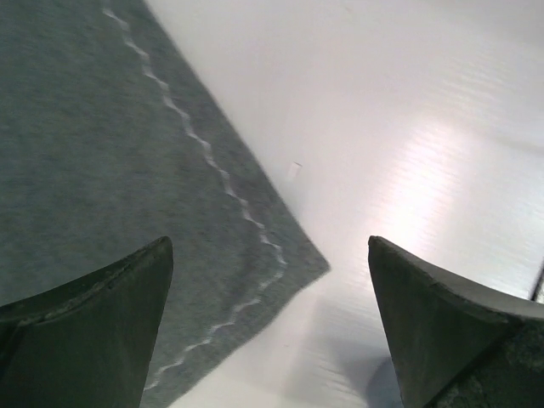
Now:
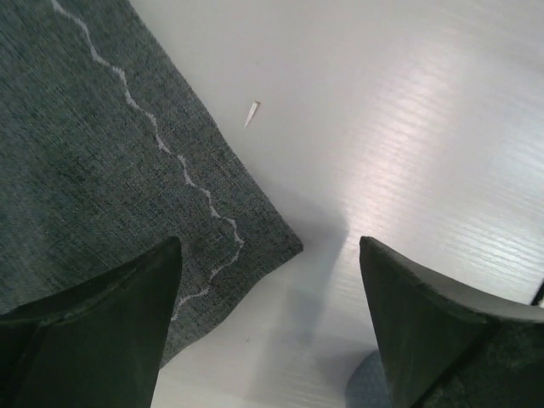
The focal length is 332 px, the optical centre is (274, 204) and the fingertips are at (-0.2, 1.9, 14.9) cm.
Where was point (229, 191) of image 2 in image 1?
[276, 225]
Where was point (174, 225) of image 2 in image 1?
[235, 249]
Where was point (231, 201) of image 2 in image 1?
[277, 232]
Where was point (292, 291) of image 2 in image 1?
[323, 303]
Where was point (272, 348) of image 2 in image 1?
[306, 351]
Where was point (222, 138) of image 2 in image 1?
[272, 187]
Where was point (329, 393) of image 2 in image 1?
[352, 393]
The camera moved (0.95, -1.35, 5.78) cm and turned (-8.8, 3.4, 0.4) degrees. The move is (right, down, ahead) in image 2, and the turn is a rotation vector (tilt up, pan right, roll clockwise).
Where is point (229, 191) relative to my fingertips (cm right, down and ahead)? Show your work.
Same point in image 1: (276, 225)
Lens distortion: small
Without the rotation = (276, 225) rotated by (8.8, -3.4, -0.4) degrees = (256, 174)
Shift in x = 256 − 229 = 27 px
Pixels from centre = 256 − 274 = -18 px
Depth = (focal length × move right − pixels from centre × move ahead) ÷ shift = (332 × 0.95 − (-18) × 5.78) ÷ 27 = (315.4 − (-104.04)) ÷ 27 = 419.44 ÷ 27 = 15.5 cm
Right of the camera = (x − centre x) × depth ÷ focal length = (229 − 274) × 15.5 ÷ 332 = -2.1 cm
Down from the camera = (y − centre y) × depth ÷ focal length = (191 − 204) × 15.5 ÷ 332 = -0.6 cm
From the fingertips = (right, down, depth) − fingertips = (-2.1, -0.6, 15.5) − (-0.2, 1.9, 14.9) = (-1.9, -2.5, 0.6) cm
Between the fingers? no
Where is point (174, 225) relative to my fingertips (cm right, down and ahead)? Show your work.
Same point in image 1: (235, 249)
Lens distortion: small
Without the rotation = (235, 249) rotated by (8.8, -3.4, -0.4) degrees = (215, 198)
Shift in x = 215 − 174 = 41 px
Pixels from centre = 215 − 274 = -59 px
Depth = (focal length × move right − pixels from centre × move ahead) ÷ shift = (332 × 0.95 − (-59) × 5.78) ÷ 41 = (315.4 − (-341.02)) ÷ 41 = 656.42 ÷ 41 = 16.0 cm
Right of the camera = (x − centre x) × depth ÷ focal length = (174 − 274) × 16.0 ÷ 332 = -4.8 cm
Down from the camera = (y − centre y) × depth ÷ focal length = (225 − 204) × 16.0 ÷ 332 = 1.0 cm
From the fingertips = (right, down, depth) − fingertips = (-4.8, 1.0, 16.0) − (-0.2, 1.9, 14.9) = (-4.6, -0.9, 1.1) cm
Between the fingers? maybe
